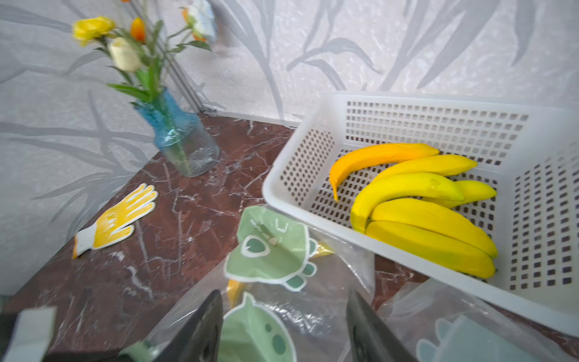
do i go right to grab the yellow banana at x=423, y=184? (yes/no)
Yes.
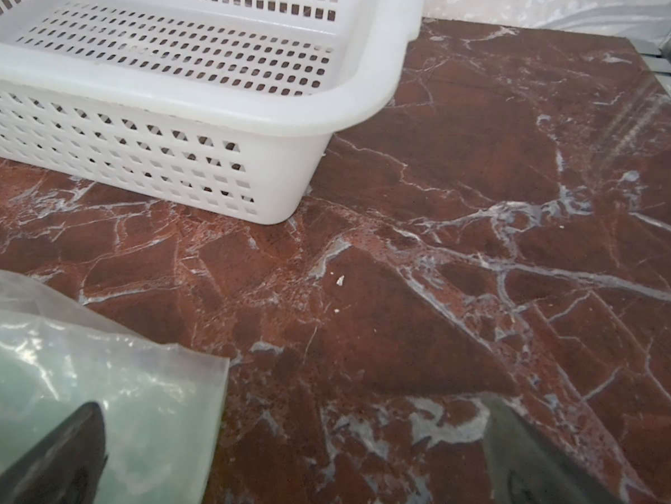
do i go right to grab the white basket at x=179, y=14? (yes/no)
No.
